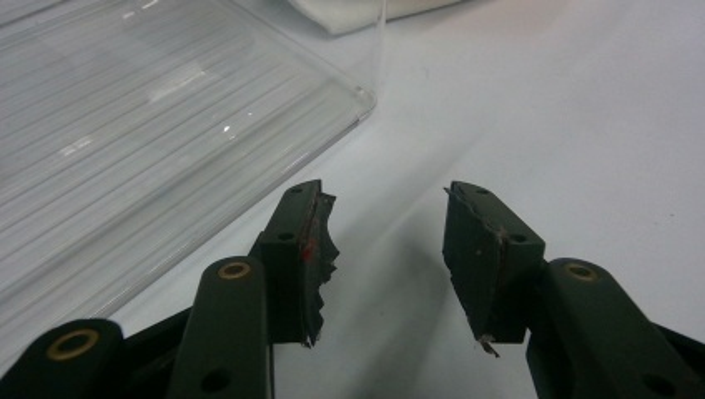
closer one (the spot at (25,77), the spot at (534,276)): spot at (534,276)
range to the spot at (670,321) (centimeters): 10.4
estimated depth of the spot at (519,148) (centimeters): 13.6
